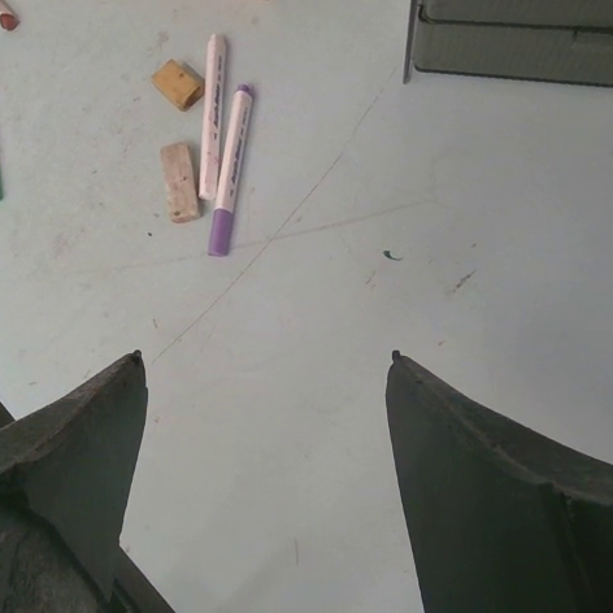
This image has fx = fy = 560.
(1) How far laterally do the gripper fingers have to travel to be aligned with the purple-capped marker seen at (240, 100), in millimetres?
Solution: Left 18 mm.
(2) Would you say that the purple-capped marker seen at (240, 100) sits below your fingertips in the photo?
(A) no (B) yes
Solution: A
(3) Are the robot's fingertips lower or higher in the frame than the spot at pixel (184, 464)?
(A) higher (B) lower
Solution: A
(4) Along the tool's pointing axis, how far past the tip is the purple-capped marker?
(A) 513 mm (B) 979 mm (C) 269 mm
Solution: C
